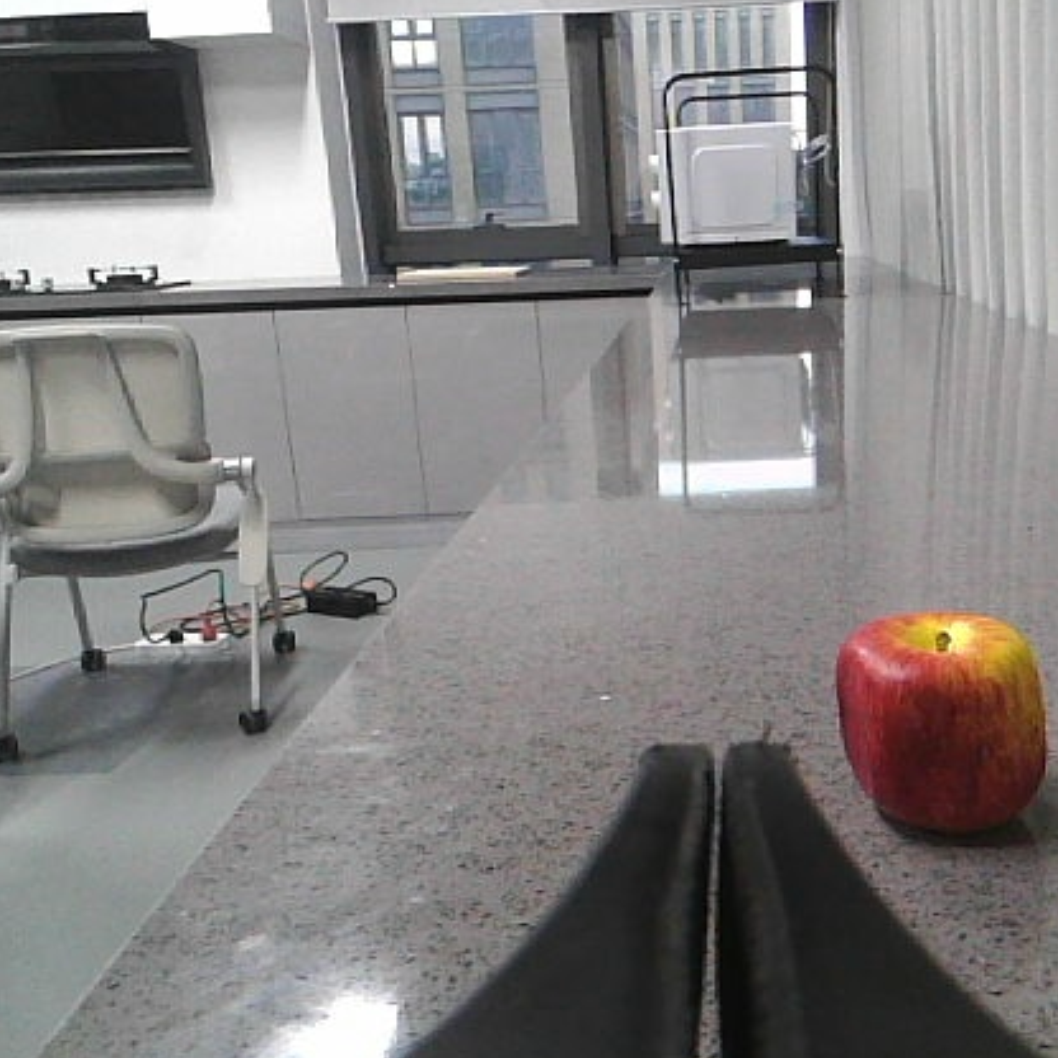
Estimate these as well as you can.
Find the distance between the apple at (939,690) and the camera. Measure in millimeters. 395 mm or so.
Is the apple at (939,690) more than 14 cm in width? No.
